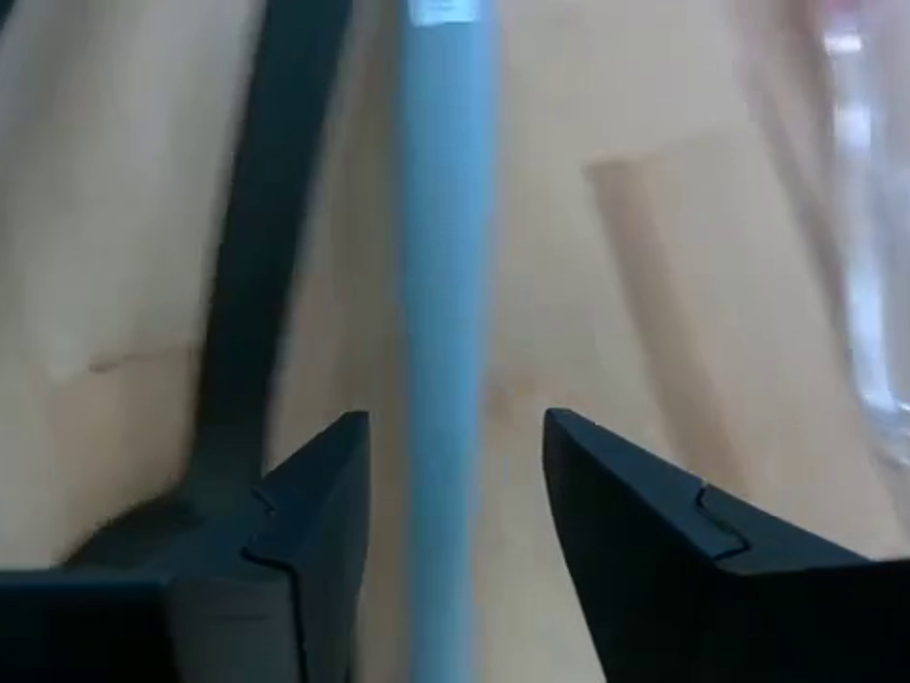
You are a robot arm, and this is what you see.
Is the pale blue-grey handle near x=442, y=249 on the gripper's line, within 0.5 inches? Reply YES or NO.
NO
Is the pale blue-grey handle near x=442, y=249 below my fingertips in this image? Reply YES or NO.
NO
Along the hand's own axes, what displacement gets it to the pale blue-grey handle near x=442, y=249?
left 0.1 inches, then up 1.1 inches, then forward 1.3 inches
